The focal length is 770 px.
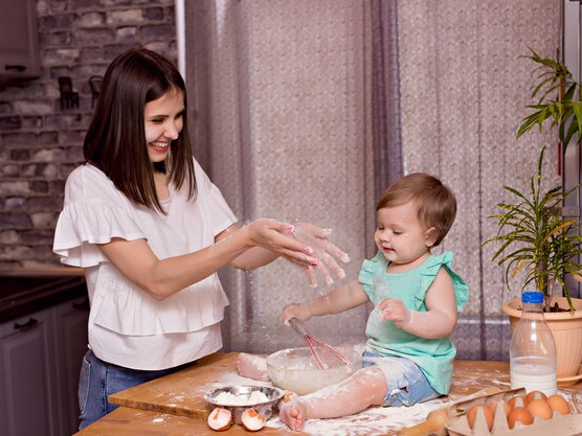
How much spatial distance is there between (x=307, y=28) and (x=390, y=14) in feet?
1.09

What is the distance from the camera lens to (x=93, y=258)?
1.77 meters

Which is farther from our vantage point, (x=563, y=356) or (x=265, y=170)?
(x=265, y=170)

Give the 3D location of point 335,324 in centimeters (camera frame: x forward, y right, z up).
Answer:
(232, 13, -32)

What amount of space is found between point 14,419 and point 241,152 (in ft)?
4.23

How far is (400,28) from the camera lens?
286cm

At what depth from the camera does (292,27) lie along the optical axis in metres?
2.98

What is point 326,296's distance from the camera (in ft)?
6.03

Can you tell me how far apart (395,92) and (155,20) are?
1.05m

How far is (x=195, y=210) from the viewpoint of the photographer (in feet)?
6.21

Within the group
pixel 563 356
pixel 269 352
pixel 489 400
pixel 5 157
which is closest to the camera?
pixel 489 400

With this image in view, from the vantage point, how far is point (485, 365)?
1.83m

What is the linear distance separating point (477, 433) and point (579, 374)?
1.78 ft

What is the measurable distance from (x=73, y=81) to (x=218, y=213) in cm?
166

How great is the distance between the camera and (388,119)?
2865 millimetres

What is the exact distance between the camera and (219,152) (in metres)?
3.05

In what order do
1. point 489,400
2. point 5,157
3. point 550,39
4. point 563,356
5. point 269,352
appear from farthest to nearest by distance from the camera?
point 5,157 > point 550,39 > point 269,352 > point 563,356 > point 489,400

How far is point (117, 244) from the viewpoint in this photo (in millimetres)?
1689

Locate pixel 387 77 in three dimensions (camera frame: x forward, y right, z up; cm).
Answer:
(286, 36, 52)

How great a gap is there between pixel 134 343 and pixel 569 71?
5.02ft

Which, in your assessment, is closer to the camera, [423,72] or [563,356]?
[563,356]

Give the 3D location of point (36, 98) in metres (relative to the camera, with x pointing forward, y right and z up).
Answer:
(3.36, -1.11, 0.52)

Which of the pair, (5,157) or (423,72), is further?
(5,157)
